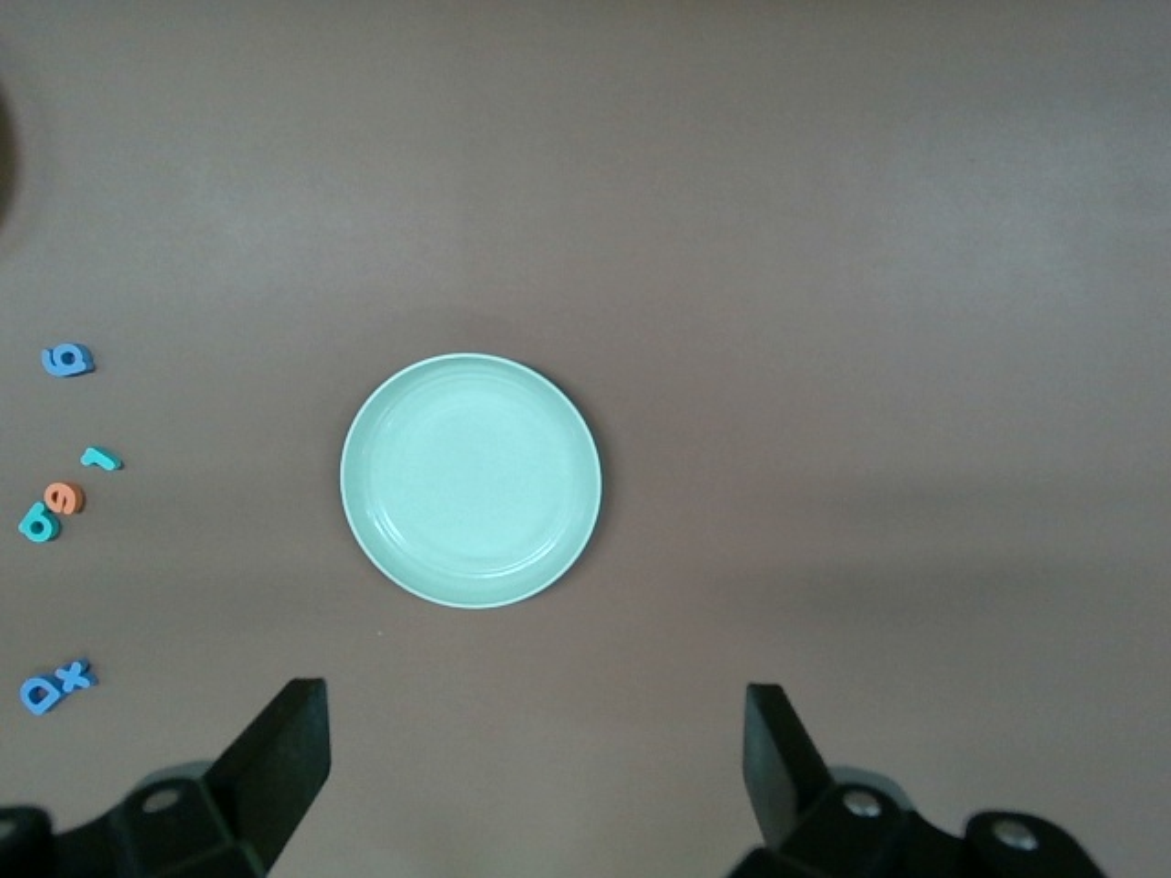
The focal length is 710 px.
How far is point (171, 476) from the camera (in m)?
0.571
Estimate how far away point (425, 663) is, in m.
0.591
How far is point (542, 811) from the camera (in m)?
0.611
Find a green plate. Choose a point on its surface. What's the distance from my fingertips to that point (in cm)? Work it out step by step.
Where the fingertips would meet: at (543, 699), depth ≈ 16.4 cm
Green plate: at (469, 458), depth ≈ 55.6 cm
Ahead = object depth - fingertip depth = 55.6 - 16.4 = 39.2 cm
Right of the fingertips ≈ -8.4 cm
Down from the fingertips ≈ -4.7 cm
Distance = sqrt(ahead^2 + right^2 + down^2) = sqrt(39.2^2 + (-8.4)^2 + (-4.7)^2) = 40.4 cm
